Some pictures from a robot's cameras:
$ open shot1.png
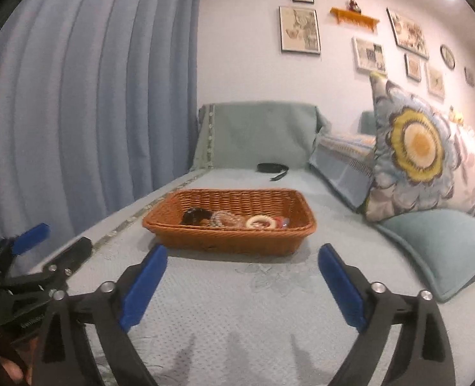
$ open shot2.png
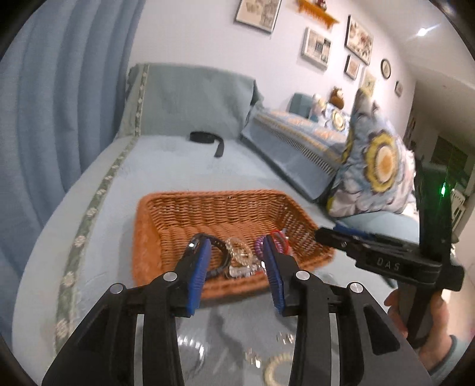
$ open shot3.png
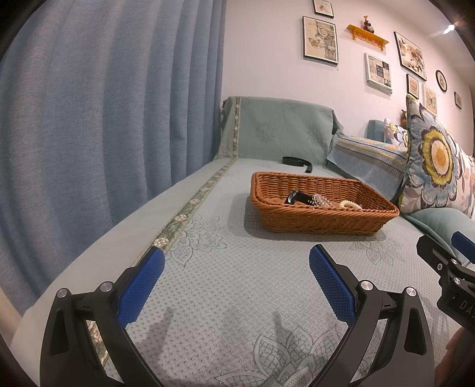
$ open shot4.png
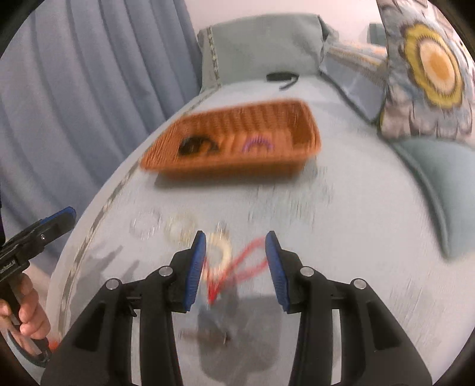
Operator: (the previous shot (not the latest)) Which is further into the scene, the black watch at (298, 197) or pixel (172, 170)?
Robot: That's pixel (172, 170).
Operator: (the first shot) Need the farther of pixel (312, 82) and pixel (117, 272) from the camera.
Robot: Pixel (312, 82) lies farther out.
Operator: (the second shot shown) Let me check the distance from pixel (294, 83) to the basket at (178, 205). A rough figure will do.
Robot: approx 1417 mm
